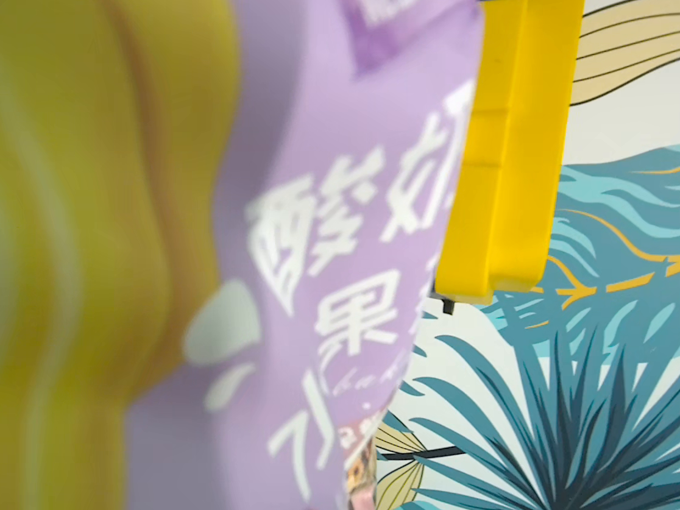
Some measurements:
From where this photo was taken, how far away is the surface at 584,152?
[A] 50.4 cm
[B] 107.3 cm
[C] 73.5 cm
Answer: A
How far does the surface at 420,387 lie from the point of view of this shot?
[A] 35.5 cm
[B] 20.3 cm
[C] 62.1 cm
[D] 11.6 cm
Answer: C
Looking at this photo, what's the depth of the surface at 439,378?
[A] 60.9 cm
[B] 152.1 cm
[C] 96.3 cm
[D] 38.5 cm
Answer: A
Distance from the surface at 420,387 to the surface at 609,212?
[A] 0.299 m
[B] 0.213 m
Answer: A
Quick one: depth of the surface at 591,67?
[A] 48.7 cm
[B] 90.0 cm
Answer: A
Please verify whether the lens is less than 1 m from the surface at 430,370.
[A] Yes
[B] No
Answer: A
